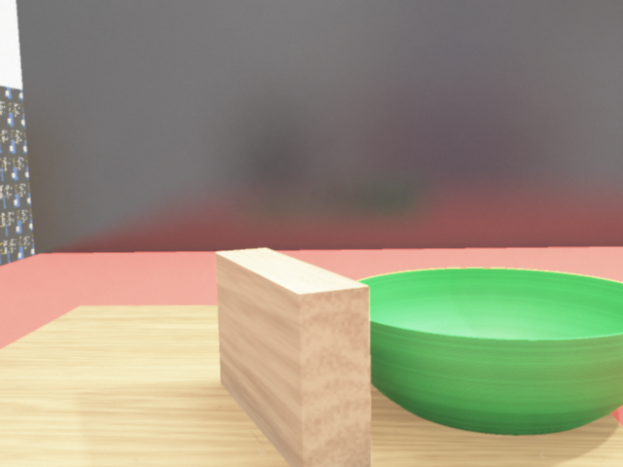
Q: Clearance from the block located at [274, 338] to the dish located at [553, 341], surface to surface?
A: 13 mm
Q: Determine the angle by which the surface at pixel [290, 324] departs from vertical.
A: 0 degrees
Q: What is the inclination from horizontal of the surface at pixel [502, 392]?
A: 68 degrees
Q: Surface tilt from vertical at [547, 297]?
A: 12 degrees
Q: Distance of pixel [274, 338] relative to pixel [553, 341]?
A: 102 mm
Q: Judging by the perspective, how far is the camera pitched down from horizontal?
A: 7 degrees
